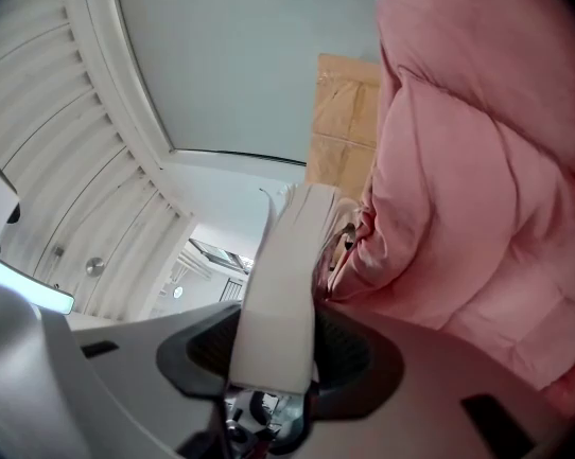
camera range to point (162,286) = 1.7 meters.
depth at point (278,123) = 0.9 meters.
sensor-to-point (346,145) distance = 0.7 meters.
lens-to-point (275,190) distance = 1.2 meters.
range point (346,145) to point (162,286) = 2.5 meters.
sensor-to-point (274,123) distance = 1.0 meters.
point (156,204) depth = 1.6 meters.
point (278,123) / point (184,219) distance = 2.0 meters.
